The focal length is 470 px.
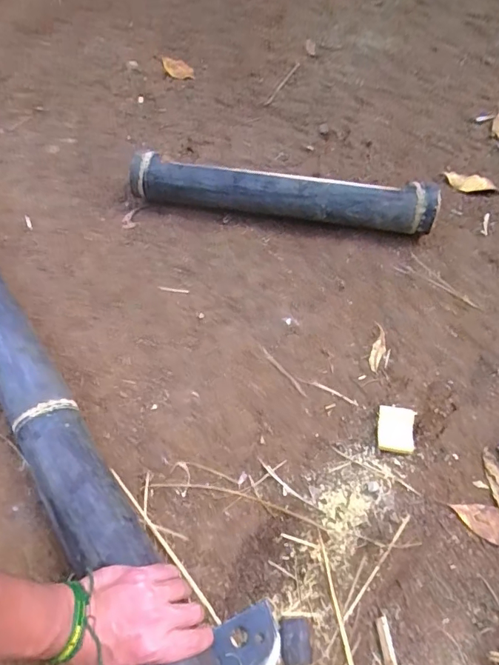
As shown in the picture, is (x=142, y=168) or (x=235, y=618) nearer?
(x=235, y=618)

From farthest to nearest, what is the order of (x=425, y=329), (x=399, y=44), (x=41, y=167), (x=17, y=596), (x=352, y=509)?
(x=399, y=44) → (x=41, y=167) → (x=425, y=329) → (x=352, y=509) → (x=17, y=596)

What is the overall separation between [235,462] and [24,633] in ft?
1.02

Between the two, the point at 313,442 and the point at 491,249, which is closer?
the point at 313,442

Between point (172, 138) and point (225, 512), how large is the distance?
2.374ft

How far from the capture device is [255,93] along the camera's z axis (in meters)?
1.00

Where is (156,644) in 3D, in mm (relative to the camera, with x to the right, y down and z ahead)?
(-85, 284, 424)

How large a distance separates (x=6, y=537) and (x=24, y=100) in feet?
2.78

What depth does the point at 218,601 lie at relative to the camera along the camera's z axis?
0.54 meters

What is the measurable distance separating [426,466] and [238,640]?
0.31m

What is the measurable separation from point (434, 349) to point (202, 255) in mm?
390

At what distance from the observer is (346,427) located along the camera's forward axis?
638mm

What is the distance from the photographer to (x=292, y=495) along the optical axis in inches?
23.32

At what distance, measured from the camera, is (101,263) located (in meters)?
0.78

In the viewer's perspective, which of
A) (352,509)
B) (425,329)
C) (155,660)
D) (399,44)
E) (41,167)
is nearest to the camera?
(155,660)

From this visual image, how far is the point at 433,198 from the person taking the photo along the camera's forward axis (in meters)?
0.72

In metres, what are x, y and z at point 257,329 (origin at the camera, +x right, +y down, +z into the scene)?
(0.012, -0.005, 0.714)

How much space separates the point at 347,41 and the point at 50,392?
1.00 m

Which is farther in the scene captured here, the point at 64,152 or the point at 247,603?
the point at 64,152

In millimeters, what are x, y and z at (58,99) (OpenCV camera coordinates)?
(-404, -493, 985)

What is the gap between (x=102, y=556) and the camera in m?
0.48

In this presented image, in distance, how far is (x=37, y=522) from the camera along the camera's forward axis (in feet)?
1.92

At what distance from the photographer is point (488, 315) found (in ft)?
2.31
